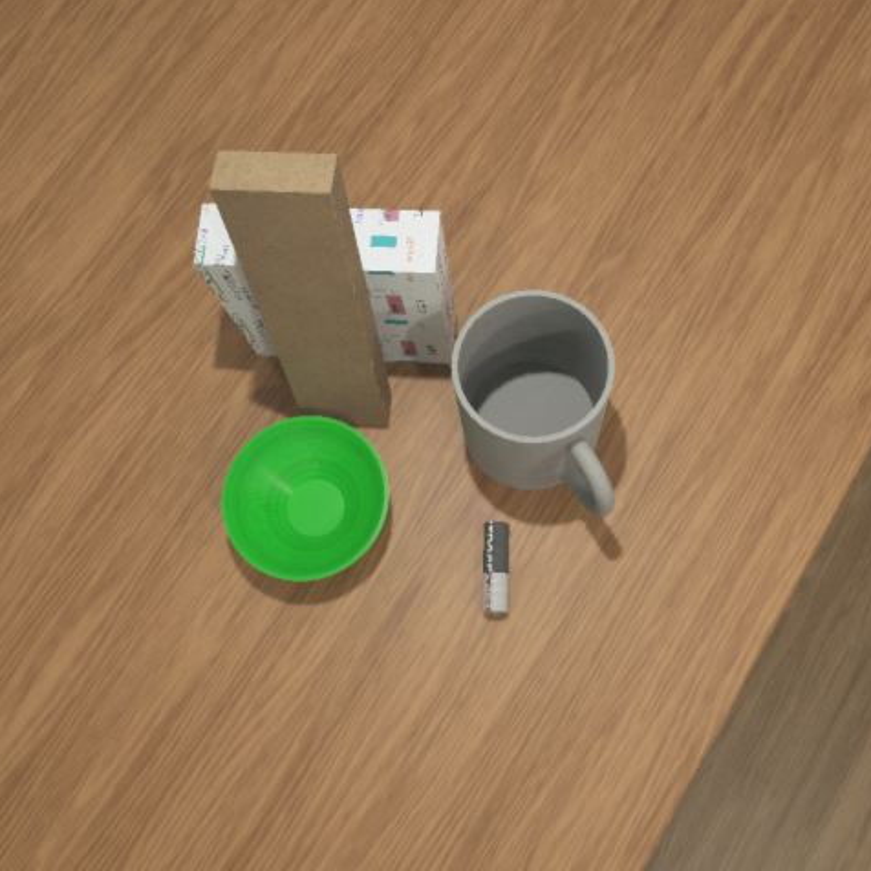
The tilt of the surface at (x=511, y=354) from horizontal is 90 degrees.
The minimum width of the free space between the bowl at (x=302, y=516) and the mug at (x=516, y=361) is 0.049 m.
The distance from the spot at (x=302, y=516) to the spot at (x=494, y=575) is 0.118 m.
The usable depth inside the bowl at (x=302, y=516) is 0.030 m.
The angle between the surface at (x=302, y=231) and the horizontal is 80 degrees.
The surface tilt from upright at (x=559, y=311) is 0 degrees.
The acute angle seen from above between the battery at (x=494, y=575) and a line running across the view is 88 degrees.
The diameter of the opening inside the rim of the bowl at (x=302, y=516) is 0.089 m.
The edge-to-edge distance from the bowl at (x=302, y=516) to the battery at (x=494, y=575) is 0.057 m.
